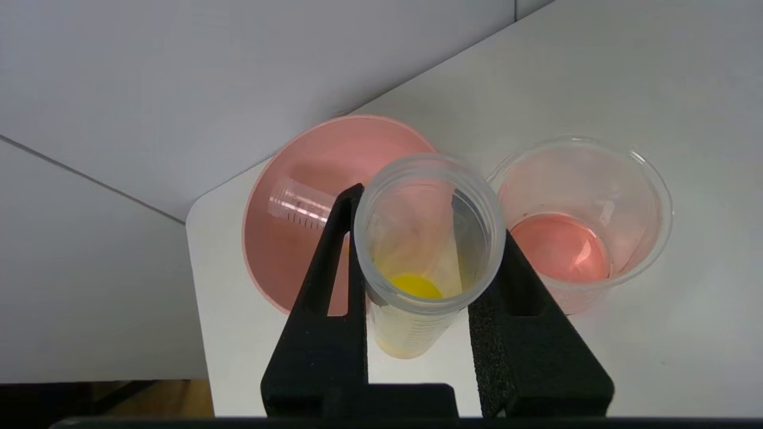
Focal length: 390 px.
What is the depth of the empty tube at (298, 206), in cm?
29.0
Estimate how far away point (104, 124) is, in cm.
28.7
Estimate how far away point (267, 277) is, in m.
0.266
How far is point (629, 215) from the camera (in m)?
0.194
